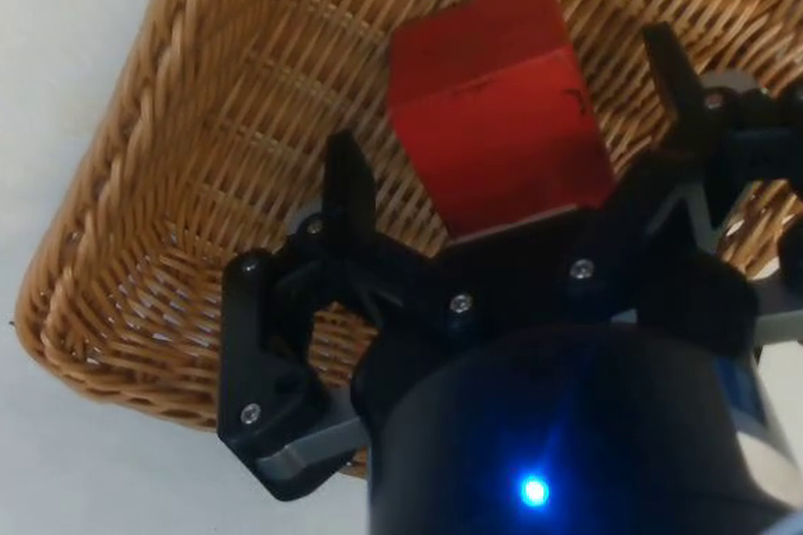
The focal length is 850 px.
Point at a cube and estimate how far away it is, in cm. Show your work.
Pixel: (496, 102)
Opposite edges: (401, 142), (584, 81)
Span in the image = √((584 − 401)² + (142 − 81)²) = 193 px
Actual span ≈ 4.8 cm
Distance from the camera = focal length × actual span / span in the image = 850 × 4.8 / 193 = 21.1 cm
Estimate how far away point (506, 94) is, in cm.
21.0
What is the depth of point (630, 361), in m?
0.117
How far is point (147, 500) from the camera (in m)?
0.444
